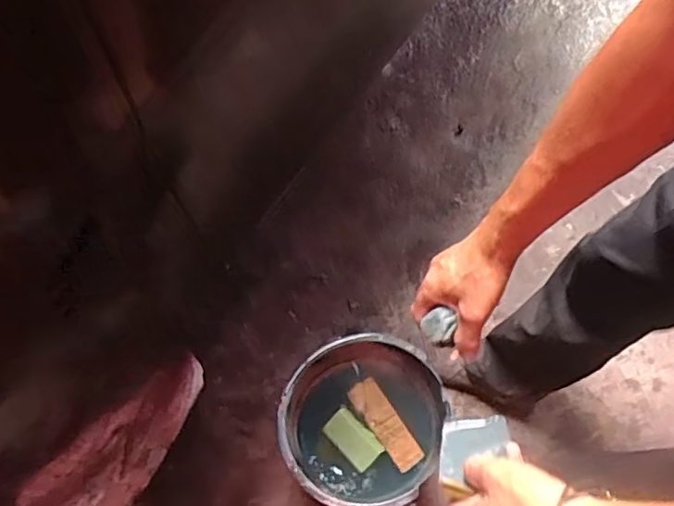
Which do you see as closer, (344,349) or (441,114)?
(344,349)

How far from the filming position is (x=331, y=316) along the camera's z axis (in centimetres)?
112.9

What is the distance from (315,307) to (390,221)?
10.17 inches

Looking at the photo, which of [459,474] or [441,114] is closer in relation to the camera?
[459,474]

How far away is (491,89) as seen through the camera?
139.7cm

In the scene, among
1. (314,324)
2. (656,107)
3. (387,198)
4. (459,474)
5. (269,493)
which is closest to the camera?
(656,107)

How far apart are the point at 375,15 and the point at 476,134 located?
19.39 inches

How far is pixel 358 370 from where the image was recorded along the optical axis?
934mm

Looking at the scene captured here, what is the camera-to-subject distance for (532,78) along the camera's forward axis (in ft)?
4.584

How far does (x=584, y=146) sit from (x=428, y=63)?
1.116 metres

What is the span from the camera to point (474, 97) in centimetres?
139.2

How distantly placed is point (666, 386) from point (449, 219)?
53.9 cm

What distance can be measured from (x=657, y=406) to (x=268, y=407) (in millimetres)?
749

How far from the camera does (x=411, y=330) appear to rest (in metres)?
1.119

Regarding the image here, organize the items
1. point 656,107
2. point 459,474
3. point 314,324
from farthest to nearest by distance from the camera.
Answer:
point 314,324
point 459,474
point 656,107

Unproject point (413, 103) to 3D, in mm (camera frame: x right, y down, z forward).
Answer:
(192, -375, 1380)

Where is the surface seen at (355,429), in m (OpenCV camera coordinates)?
(0.032, 0.295, 0.919)

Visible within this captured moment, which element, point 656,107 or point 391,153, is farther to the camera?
point 391,153

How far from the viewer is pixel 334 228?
3.955 ft

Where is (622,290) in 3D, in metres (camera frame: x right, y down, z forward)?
(0.363, 0.048, 0.699)

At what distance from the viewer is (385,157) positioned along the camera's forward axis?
4.282 feet

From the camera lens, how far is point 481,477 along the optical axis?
0.468 m

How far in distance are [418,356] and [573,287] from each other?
267 mm
